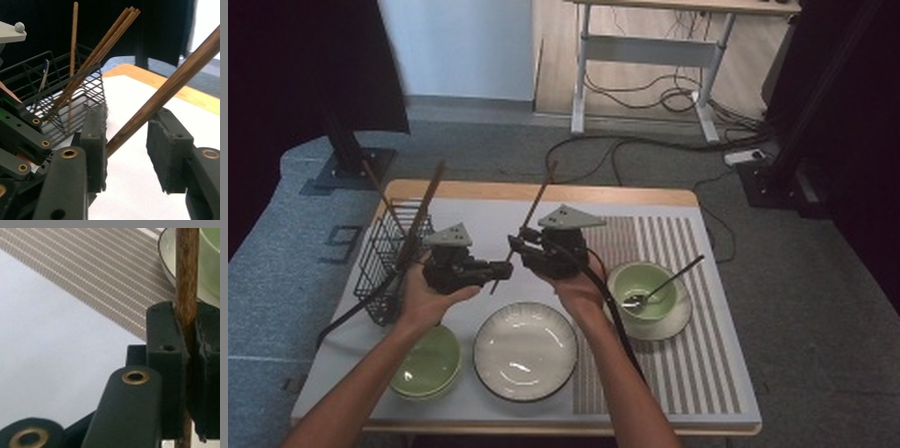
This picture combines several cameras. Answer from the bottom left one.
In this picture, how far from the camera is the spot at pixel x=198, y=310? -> ~10.9 centimeters
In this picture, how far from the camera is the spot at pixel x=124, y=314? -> ~31.5 centimeters
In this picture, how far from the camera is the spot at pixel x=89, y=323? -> ~30.3 centimeters
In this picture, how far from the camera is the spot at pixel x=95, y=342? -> ~29.0 centimeters
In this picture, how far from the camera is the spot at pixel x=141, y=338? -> ~29.9 centimeters
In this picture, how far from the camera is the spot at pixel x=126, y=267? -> ~36.1 centimeters
